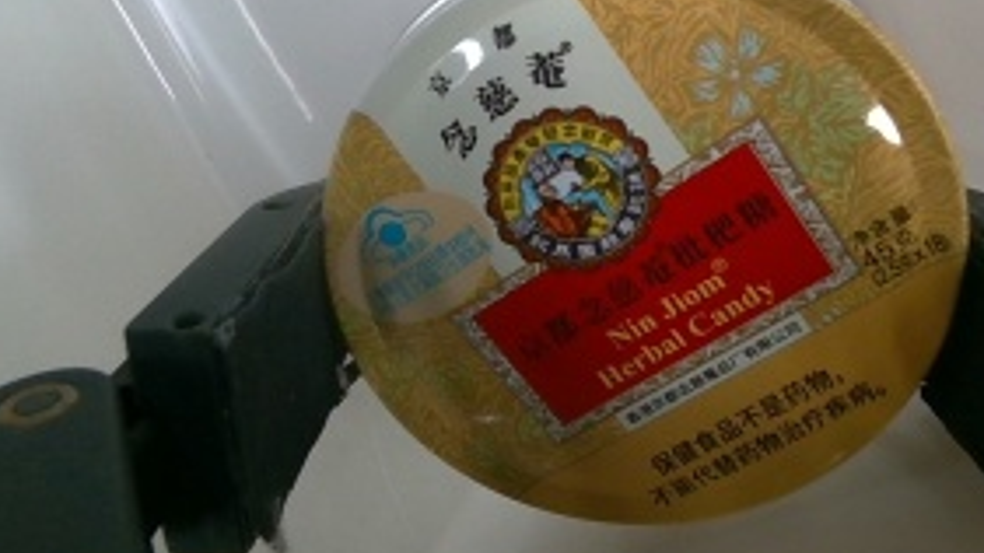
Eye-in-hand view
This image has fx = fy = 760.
please estimate depth for the round candy tin
Options: 16 cm | 7 cm | 5 cm | 11 cm
7 cm
Give your best guess for how wide the round candy tin is.
Options: 6 cm | 9 cm
6 cm
